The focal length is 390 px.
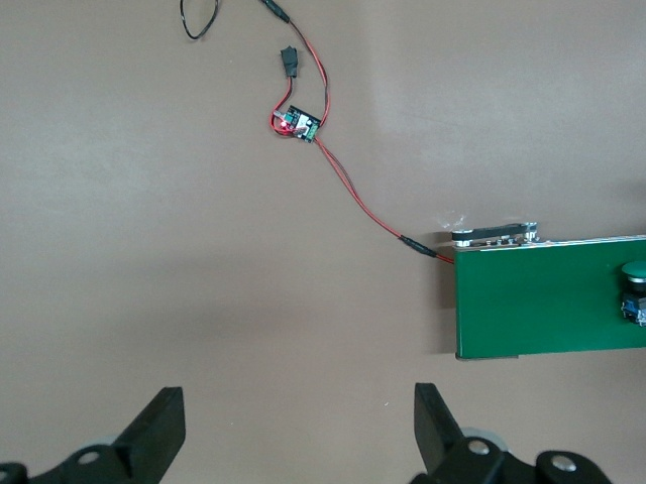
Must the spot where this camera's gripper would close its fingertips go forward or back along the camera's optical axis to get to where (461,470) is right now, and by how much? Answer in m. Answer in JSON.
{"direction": "back", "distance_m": 0.069}

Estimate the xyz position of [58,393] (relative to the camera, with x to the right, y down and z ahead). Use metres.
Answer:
(-0.439, 0.241, 0.634)

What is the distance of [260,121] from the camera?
0.557m

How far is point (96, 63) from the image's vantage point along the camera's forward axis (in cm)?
55.0

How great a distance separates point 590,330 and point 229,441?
56.6 centimetres

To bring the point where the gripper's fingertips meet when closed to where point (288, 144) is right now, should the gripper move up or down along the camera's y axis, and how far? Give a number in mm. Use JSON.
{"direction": "up", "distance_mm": 208}

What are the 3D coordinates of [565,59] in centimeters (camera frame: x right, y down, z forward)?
(32.9, -25.6, 53.2)

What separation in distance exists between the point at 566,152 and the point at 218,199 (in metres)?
0.505

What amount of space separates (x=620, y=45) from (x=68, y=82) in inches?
30.31

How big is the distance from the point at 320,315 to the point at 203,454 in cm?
31.2

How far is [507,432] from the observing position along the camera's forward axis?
2.040ft

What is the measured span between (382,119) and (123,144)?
0.377 metres

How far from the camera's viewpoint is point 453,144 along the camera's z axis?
55.4cm

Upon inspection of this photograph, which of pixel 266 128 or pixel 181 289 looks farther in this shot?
pixel 181 289

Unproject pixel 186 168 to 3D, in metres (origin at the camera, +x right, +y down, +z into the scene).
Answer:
(-0.205, -0.114, 0.571)

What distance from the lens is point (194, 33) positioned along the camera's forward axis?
1.773 ft

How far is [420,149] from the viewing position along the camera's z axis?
55.7 cm

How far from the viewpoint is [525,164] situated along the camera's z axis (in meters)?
0.555

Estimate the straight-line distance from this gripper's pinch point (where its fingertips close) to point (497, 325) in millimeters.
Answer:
434

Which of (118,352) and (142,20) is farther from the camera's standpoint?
(118,352)

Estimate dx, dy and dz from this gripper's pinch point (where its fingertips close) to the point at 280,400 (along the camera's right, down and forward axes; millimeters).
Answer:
(-63, 185, 460)

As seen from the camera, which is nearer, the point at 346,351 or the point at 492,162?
the point at 492,162

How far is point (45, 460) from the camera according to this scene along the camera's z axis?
65.4 cm

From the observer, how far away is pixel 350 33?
0.535 meters

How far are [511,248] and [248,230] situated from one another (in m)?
0.365
